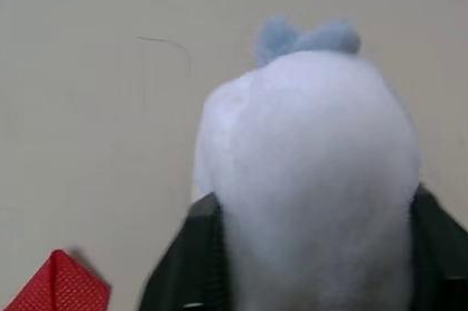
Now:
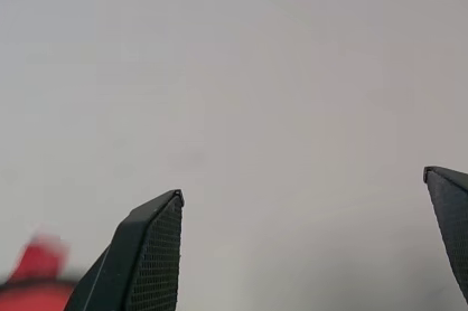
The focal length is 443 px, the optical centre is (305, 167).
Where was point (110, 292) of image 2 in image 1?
on the gripper
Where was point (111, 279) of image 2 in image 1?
on the gripper
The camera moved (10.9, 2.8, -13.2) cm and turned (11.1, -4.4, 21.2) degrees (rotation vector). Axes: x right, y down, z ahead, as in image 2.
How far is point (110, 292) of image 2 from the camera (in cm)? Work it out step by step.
Match in image 1: it moves with the camera, so can't triangulate
Depth ~ 8.2 cm
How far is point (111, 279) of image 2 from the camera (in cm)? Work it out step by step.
Match in image 1: it moves with the camera, so can't triangulate
Depth ~ 8.5 cm
